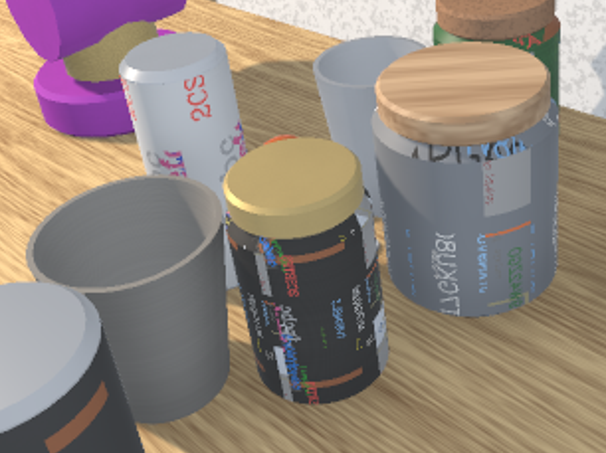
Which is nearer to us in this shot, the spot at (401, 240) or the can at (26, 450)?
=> the can at (26, 450)
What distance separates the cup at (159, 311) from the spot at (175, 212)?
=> 7.1 cm
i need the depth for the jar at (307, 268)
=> 35.3 cm
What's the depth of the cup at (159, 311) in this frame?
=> 36.3 cm
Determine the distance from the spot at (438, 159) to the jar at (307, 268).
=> 7.9 cm
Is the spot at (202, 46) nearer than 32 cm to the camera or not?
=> no
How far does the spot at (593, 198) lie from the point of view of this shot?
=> 50.1 cm
